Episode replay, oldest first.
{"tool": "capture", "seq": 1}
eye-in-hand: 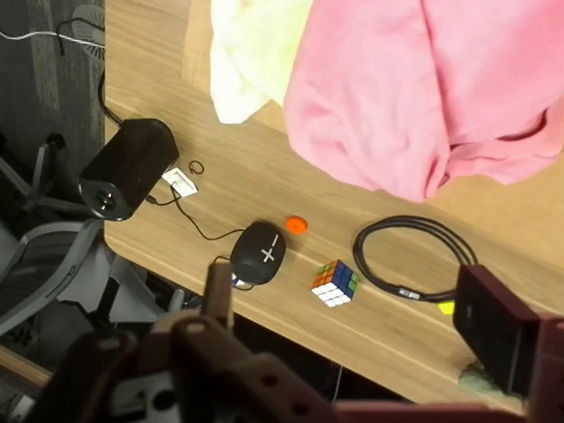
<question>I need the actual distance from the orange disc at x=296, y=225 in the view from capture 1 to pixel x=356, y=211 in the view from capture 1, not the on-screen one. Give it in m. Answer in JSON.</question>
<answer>{"estimate_m": 0.128}</answer>
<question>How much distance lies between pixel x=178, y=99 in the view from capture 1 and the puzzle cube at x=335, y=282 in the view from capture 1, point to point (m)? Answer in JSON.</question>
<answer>{"estimate_m": 0.444}</answer>
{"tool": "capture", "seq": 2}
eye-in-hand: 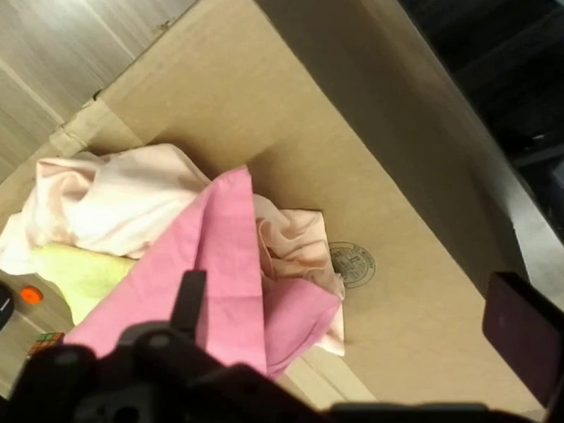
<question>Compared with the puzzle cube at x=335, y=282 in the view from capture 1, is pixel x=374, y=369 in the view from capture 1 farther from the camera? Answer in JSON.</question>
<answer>{"estimate": true}</answer>
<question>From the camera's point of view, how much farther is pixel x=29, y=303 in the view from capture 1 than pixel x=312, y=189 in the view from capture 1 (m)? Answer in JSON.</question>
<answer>{"estimate_m": 0.759}</answer>
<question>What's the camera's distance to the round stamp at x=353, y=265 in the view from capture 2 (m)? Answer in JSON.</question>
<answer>{"estimate_m": 0.431}</answer>
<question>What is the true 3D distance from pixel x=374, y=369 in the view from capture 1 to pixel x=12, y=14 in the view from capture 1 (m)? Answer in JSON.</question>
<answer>{"estimate_m": 1.844}</answer>
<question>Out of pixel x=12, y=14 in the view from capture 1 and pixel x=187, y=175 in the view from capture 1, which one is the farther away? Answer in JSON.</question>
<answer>{"estimate": "pixel x=12, y=14 in the view from capture 1"}</answer>
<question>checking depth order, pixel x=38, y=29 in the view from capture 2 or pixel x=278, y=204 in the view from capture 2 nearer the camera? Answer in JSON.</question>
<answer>{"estimate": "pixel x=278, y=204 in the view from capture 2"}</answer>
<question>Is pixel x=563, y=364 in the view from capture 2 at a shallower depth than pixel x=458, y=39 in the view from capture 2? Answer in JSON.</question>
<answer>{"estimate": true}</answer>
